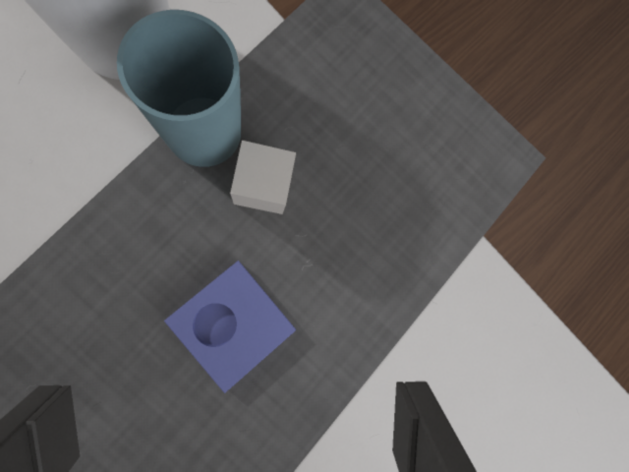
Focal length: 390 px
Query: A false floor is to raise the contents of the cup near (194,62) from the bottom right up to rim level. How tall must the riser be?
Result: 0.087 meters.
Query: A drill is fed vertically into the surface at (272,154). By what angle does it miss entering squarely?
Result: 0°.
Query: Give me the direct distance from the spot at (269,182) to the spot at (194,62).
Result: 0.087 meters.
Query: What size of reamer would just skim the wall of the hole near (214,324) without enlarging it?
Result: 0.029 meters.
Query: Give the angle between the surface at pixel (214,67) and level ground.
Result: 88°.
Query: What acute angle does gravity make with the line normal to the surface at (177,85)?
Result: 88°.
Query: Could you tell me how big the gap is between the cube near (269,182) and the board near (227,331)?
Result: 0.040 meters.
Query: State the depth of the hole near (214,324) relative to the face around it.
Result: 0.008 meters.
